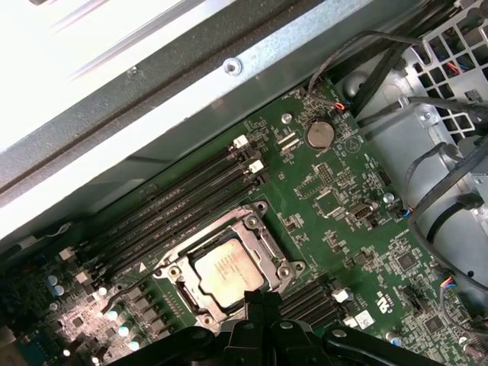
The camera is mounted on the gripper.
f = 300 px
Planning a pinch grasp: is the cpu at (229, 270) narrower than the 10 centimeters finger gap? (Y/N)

Y

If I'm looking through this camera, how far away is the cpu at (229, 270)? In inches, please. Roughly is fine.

9 inches, roughly.

